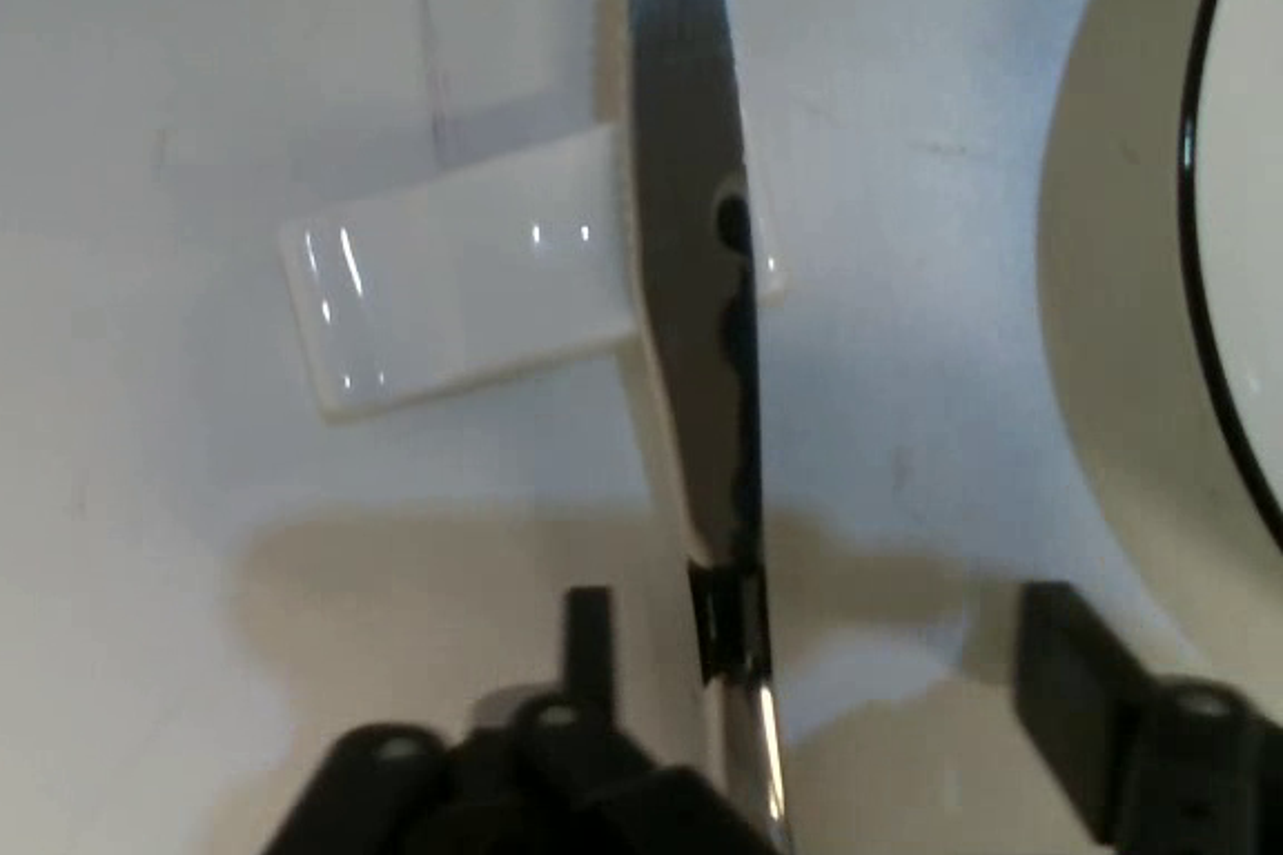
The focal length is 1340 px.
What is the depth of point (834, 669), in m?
0.209
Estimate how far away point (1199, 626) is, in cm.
20.1
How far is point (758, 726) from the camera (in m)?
0.204
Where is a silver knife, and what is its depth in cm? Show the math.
Position in the image: (691, 263)
Edges: (651, 370), (755, 363)
Size in pixels = √((755 − 651)² + (370 − 363)²) = 104 px
Real size ≈ 1.5 cm
Depth = focal length × real size / size in pixels = 1340 × 1.5 / 104 = 19.3 cm
